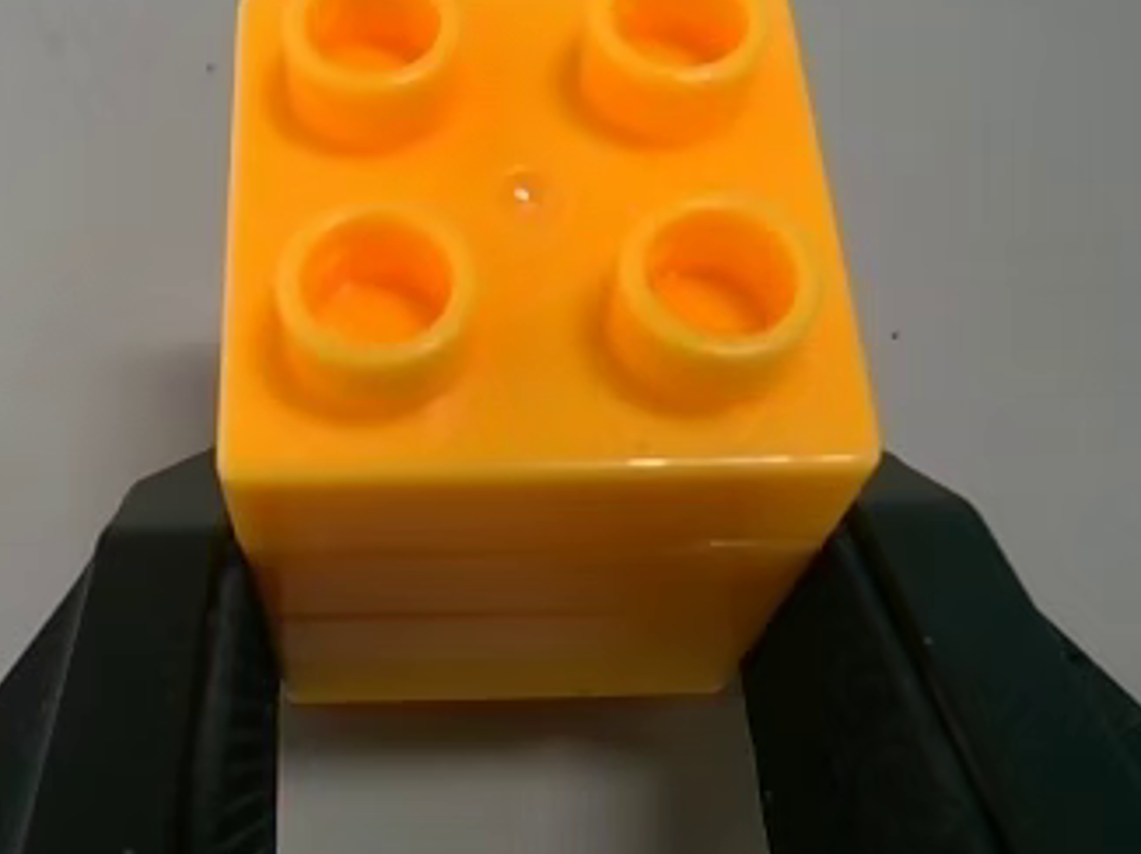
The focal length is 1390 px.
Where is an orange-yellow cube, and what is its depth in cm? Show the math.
Pixel: (540, 362)
Opposite edges: (226, 332), (852, 317)
Span in the image = √((852 − 226)² + (332 − 317)²) = 626 px
Actual span ≈ 3.4 cm
Distance from the camera = focal length × actual span / span in the image = 1390 × 3.4 / 626 = 7.5 cm
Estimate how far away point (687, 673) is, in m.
0.089
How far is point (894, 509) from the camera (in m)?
0.079
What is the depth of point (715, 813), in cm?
9.0
